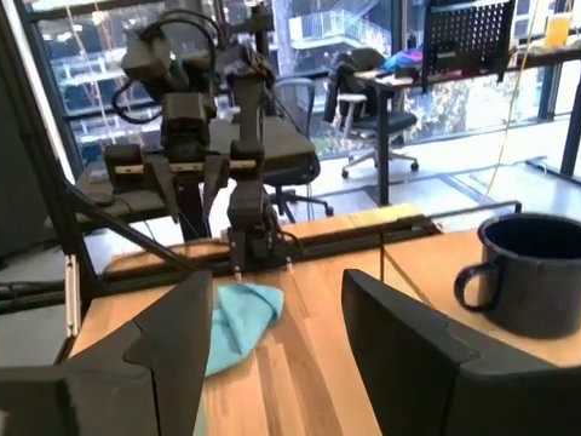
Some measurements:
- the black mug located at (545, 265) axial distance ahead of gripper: 203 millimeters
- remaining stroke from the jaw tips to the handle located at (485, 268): 235 millimeters
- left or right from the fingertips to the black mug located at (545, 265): right
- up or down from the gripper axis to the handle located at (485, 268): down
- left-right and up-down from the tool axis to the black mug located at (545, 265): right 247 millimeters; down 100 millimeters
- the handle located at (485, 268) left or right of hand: right
